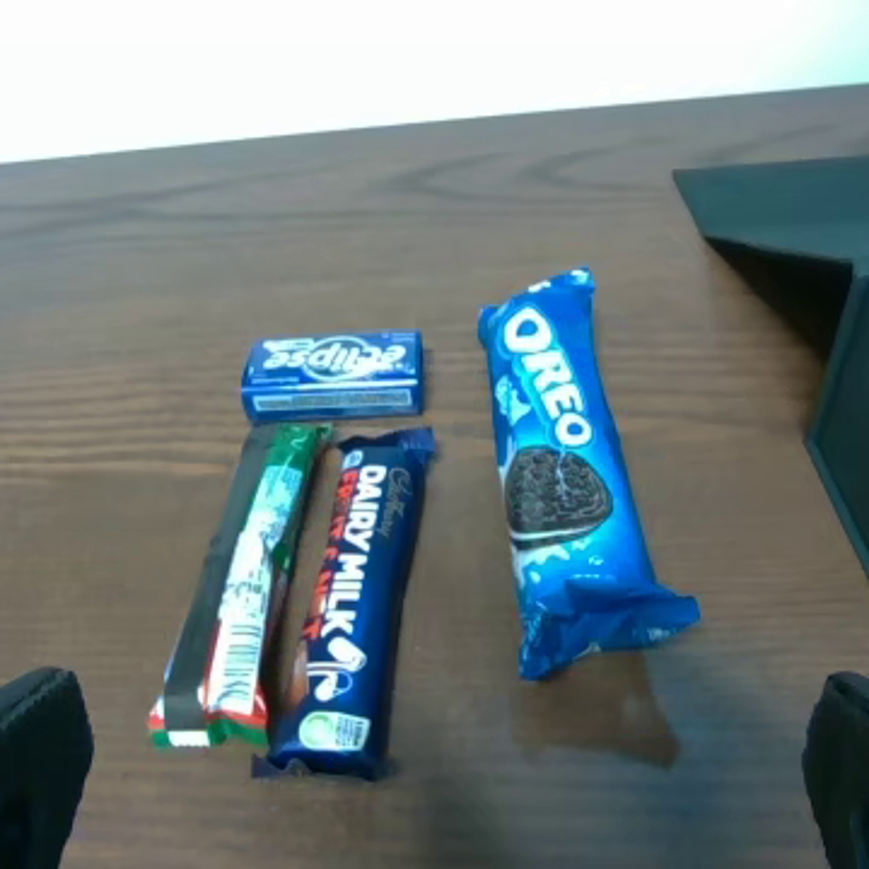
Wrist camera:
If we only count the gripper's forward direction, how far is the dark blue wrapper @ column 329, row 737 from the fingertips?
9.2 centimetres.
Tell me the sideways offset of the dark blue wrapper @ column 329, row 737 relative to the end effector.
Left 3.1 centimetres.
So is the Oreo packet @ column 597, row 607 left of the fingers, or right of them?
Right.
